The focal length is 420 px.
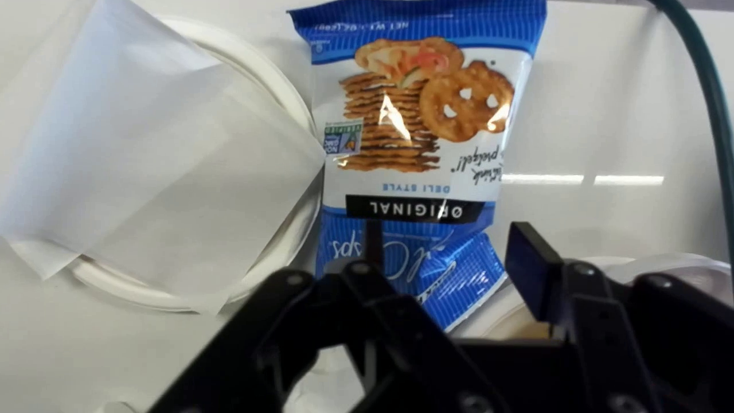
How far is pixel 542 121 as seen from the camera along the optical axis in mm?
257

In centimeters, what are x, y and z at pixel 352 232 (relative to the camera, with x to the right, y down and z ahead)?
(-0.9, 1.3, 21.9)

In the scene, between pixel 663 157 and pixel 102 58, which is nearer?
pixel 102 58

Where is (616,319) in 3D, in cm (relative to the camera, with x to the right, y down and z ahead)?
(5.5, 2.5, 9.5)

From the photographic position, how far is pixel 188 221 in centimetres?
23.0

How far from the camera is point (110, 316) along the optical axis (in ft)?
0.796

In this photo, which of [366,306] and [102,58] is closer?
[366,306]

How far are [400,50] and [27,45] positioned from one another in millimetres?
188

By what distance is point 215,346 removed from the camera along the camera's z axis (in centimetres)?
9.2

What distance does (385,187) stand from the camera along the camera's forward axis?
0.209 meters

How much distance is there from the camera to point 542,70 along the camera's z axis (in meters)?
0.252

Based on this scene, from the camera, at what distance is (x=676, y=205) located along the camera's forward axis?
10.88 inches

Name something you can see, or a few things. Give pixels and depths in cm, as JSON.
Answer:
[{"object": "white plate", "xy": [270, 74], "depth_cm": 22.5}, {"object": "white napkin", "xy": [171, 171], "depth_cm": 22.0}]

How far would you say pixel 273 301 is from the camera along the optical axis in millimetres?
108

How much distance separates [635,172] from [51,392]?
37.9 centimetres

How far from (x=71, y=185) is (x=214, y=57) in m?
0.094

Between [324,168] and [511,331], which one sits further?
[511,331]

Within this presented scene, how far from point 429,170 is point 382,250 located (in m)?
0.073
